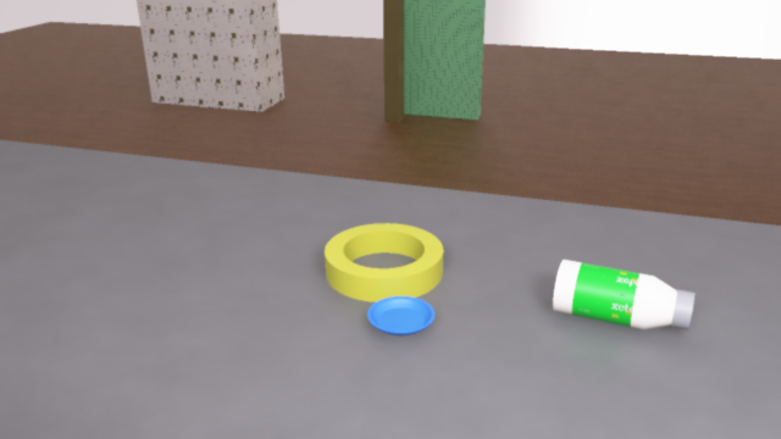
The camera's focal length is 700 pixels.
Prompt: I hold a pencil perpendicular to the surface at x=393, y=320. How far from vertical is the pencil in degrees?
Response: 0 degrees

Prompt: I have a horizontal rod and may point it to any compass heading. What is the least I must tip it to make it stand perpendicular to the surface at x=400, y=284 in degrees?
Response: 0 degrees

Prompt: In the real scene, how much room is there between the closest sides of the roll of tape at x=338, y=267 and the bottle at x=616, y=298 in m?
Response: 0.11 meters

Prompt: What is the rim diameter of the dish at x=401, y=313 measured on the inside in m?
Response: 0.05 meters

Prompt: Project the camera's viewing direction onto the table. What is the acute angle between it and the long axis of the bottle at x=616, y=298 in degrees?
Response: 66 degrees

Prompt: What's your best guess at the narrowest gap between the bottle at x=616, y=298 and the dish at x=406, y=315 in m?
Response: 0.10 meters

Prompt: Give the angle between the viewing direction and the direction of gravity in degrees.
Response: 65 degrees

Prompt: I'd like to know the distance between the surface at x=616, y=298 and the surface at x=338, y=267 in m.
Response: 0.24 meters

